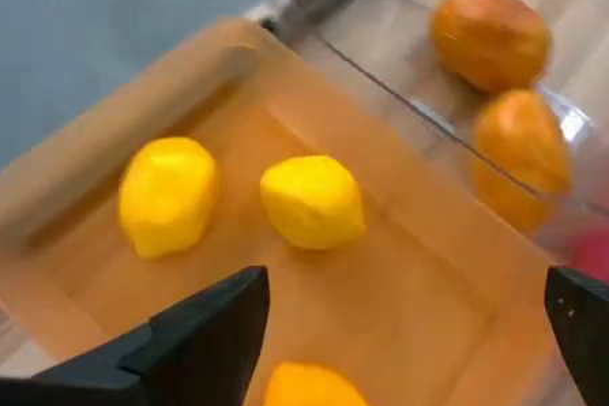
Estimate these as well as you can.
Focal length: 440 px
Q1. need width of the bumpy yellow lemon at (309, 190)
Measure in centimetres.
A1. 5.4 centimetres

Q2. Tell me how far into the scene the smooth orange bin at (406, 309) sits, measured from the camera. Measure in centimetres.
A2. 27.7 centimetres

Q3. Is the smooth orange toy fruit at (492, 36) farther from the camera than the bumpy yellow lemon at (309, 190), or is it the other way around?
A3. the smooth orange toy fruit

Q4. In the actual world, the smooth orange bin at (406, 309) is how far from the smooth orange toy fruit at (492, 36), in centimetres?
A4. 19.1 centimetres

